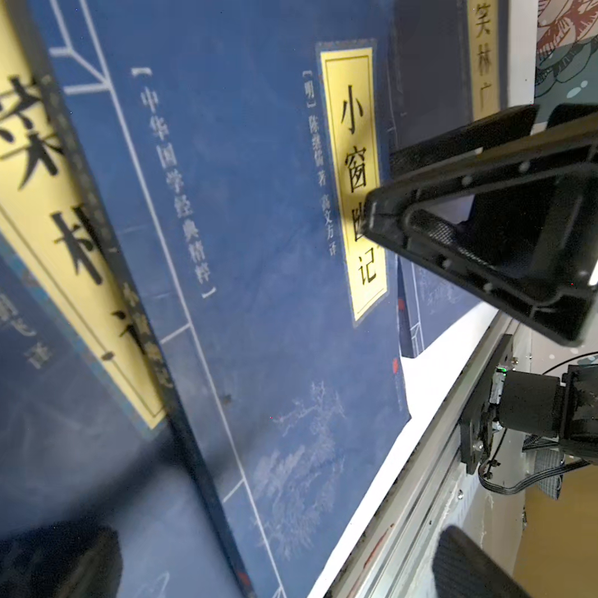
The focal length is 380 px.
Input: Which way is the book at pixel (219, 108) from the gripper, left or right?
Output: left
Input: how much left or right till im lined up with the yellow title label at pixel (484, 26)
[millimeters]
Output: right: 130 millimeters
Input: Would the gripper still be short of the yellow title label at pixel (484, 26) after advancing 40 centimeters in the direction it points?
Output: no
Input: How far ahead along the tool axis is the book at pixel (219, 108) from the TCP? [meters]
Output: 0.048 meters
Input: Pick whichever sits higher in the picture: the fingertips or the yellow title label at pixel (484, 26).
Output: the yellow title label at pixel (484, 26)
